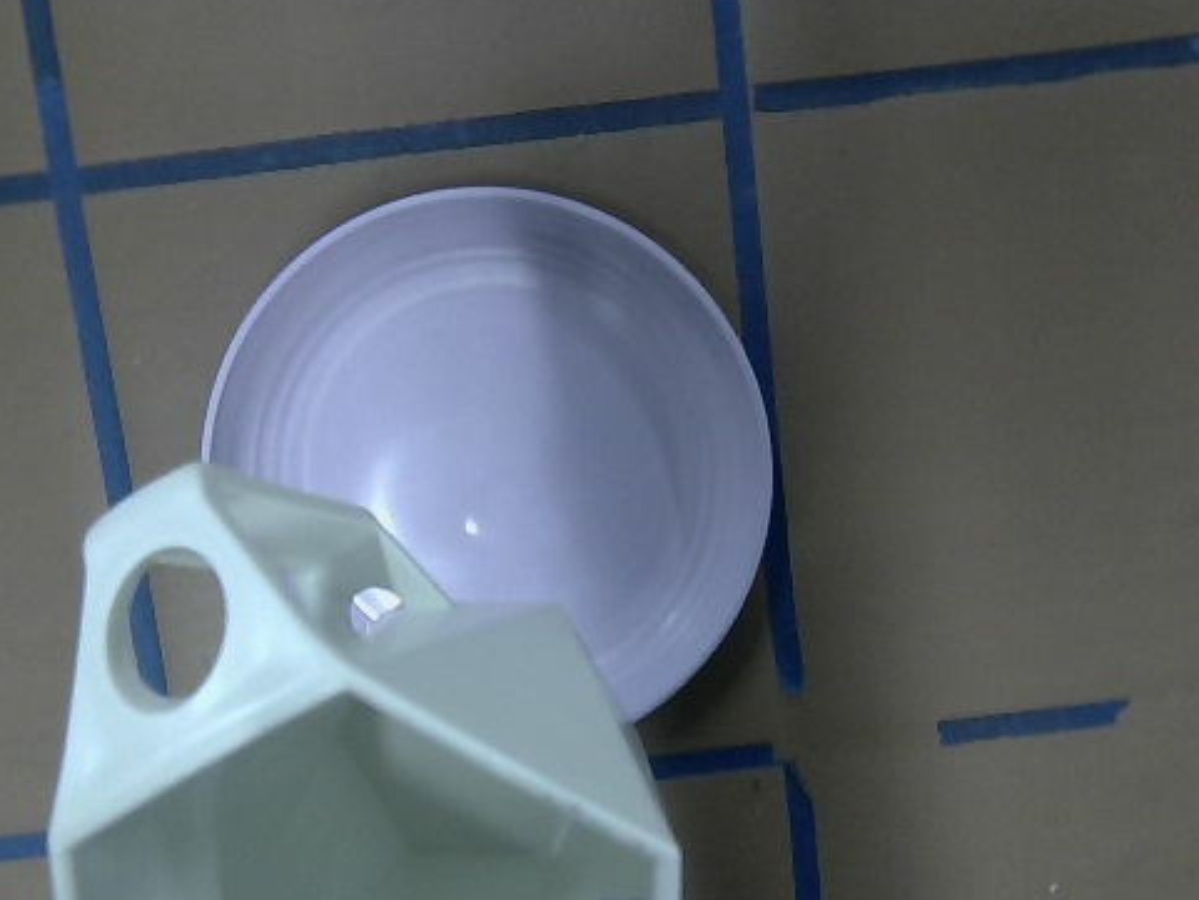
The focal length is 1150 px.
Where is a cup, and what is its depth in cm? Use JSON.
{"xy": [350, 868], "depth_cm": 22.0}
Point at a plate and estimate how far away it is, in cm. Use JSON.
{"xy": [524, 417], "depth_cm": 41.9}
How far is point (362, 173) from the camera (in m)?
0.408
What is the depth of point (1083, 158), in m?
0.413
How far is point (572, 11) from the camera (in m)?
0.401
